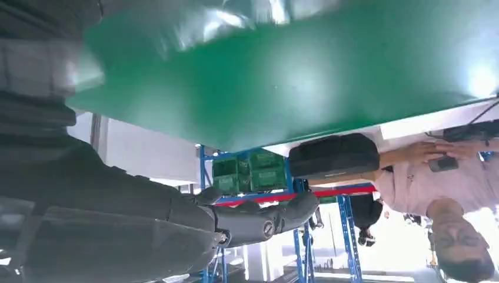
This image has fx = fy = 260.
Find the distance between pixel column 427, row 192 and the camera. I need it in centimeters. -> 98.9
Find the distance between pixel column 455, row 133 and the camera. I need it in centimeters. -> 76.4
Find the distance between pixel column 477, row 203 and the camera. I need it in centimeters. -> 93.2
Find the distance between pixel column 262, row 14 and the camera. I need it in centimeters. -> 29.2
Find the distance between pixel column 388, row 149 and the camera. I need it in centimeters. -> 94.5
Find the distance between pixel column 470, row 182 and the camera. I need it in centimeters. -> 93.1
